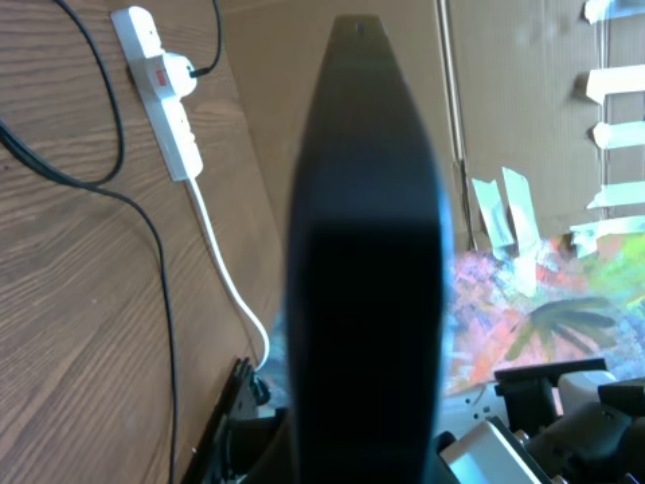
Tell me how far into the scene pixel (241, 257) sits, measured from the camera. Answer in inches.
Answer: Roughly 30.3 in.
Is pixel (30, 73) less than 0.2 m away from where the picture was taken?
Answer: Nope.
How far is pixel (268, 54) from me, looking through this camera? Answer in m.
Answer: Roughly 0.896 m.
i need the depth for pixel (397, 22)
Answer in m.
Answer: Roughly 0.844 m.
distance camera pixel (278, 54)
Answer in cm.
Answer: Roughly 89.4 cm.
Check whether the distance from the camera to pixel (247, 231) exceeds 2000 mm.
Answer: Nope.
